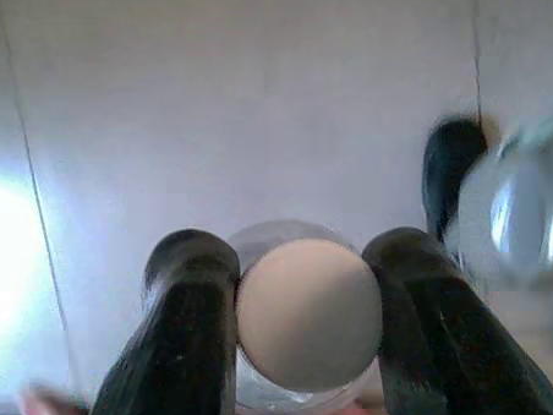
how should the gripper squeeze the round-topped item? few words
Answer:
Gently, with even pressure
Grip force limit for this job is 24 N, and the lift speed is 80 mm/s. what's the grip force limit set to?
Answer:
24 N
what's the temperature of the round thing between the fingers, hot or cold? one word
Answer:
Unknown
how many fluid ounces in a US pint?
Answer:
16 fluid ounces
Estimate how far from the lens the spot at pixel (327, 0) is. Tell me briefly.
Answer:
The camera is 60.4 centimeters from the spot at pixel (327, 0).
Along the viewing direction, how far away is the point @ (306, 312)? Tell me briefly.
Answer:
Close to 8.5 centimeters.
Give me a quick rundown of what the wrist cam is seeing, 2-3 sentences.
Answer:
Two dark gripper fingers are on either side of a pale, round-topped object near the bottom of the view. The surface behind is light grey with thin seam lines and a bright glare on the left. At the right there's a blurry clear or shiny object next to a dark elongated shape.
